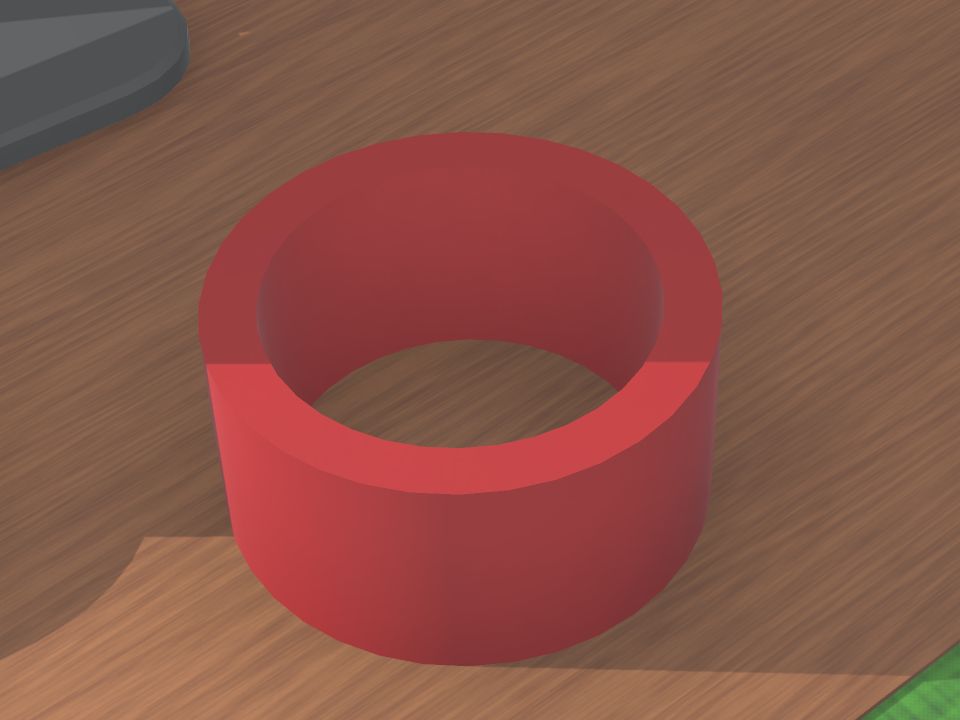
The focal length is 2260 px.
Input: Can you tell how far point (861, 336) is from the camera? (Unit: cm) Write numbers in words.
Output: Forty-eight centimetres
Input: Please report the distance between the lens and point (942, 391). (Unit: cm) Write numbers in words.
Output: Forty-seven centimetres
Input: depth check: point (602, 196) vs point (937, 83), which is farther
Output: Point (937, 83)
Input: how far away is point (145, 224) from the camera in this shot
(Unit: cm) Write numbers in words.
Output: Fifty-one centimetres
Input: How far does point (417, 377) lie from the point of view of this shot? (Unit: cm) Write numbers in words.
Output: Forty-seven centimetres
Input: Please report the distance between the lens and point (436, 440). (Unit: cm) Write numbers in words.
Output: Forty-six centimetres
